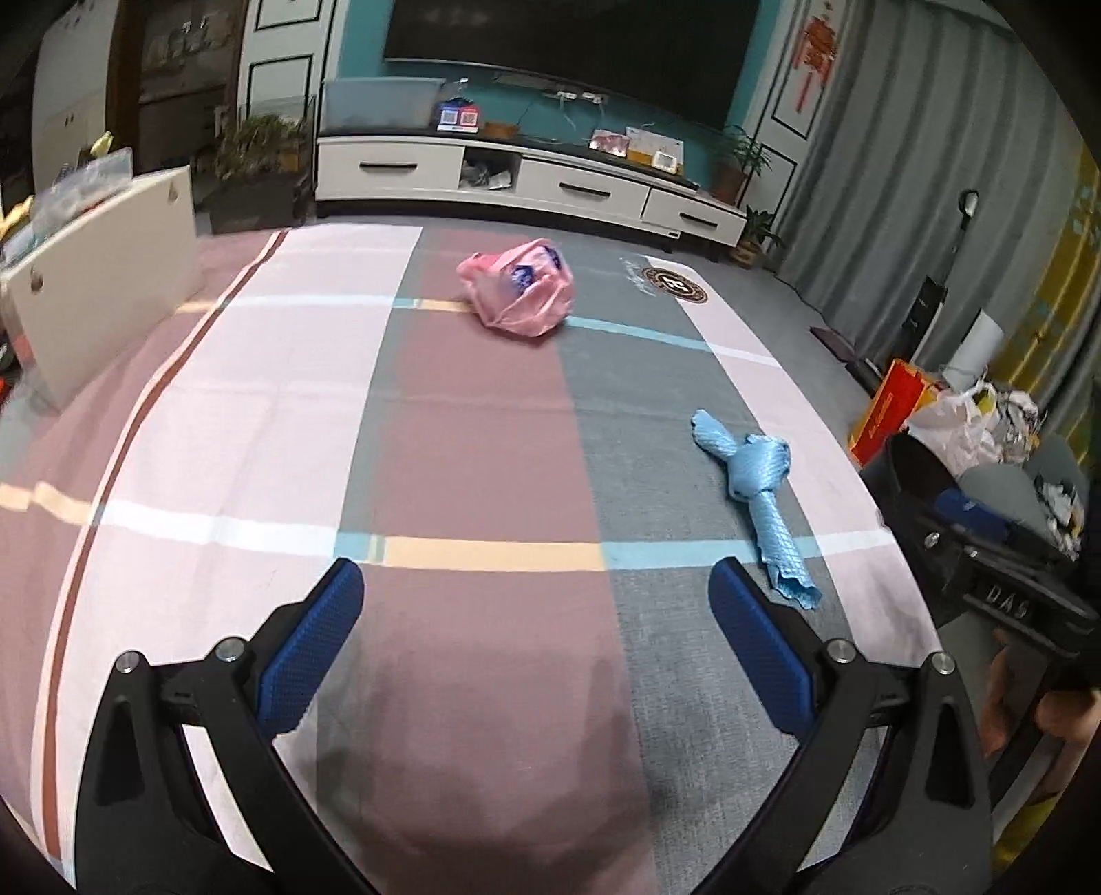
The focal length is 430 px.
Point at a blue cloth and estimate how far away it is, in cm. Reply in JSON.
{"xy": [758, 464], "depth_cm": 21.6}
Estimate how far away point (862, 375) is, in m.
1.48
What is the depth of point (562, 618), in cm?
16.8
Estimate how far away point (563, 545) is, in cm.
19.4
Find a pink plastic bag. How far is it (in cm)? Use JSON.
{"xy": [521, 290], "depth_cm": 27.5}
